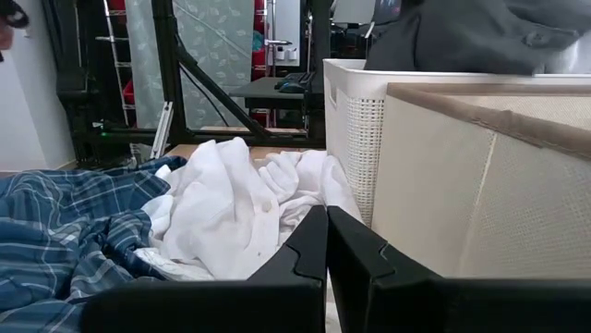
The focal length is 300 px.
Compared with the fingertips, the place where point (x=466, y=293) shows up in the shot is lower.
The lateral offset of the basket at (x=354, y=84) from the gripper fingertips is 0.042 m to the right.
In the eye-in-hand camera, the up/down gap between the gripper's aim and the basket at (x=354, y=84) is 0.031 m up.
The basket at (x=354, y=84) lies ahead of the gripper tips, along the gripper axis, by 0.186 m.
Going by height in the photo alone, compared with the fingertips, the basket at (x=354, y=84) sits higher.
